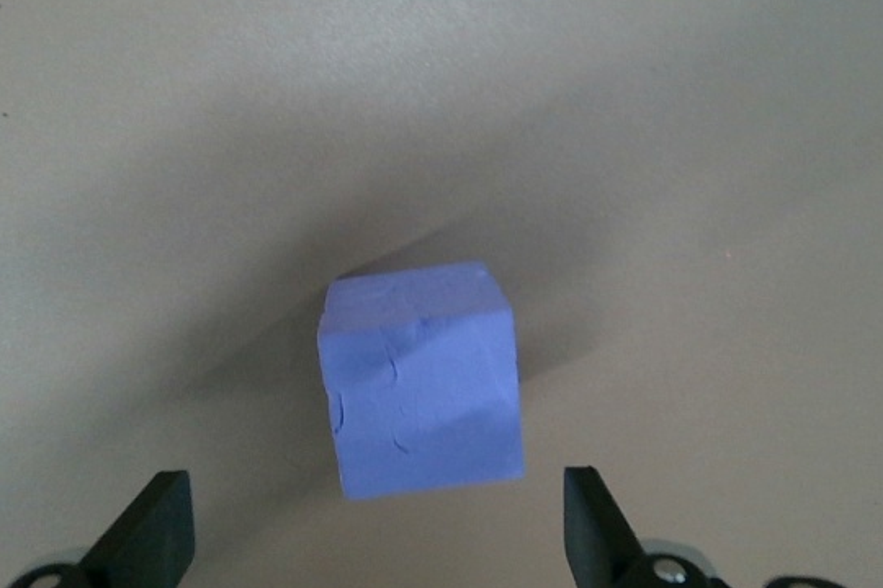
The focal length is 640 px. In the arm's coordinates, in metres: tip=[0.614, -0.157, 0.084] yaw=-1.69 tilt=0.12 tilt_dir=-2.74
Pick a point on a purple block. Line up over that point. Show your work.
Purple block: at (414, 342)
Where the gripper would land: (378, 422)
Offset right in the image ≈ 0.011 m
Offset up in the image ≈ 0.025 m
Image right, in the arm's axes = (cos(yaw), sin(yaw)) = (cos(-1.69), sin(-1.69)) = (-0.119, -0.993)
Image up, in the arm's axes = (-sin(yaw), cos(yaw)) = (0.993, -0.119)
Move = offset right · image right + offset up · image up = 0.011 · (-0.119, -0.993) + 0.025 · (0.993, -0.119) = (0.024, -0.014) m
New position = tip + move = (0.614, -0.157) + (0.024, -0.014) = (0.638, -0.171) m
Distance to move = √(0.024² + (-0.014)²) = 0.028 m
Lined up before moving (within 0.02 m)? 0.028 ≥ 0.02, so no
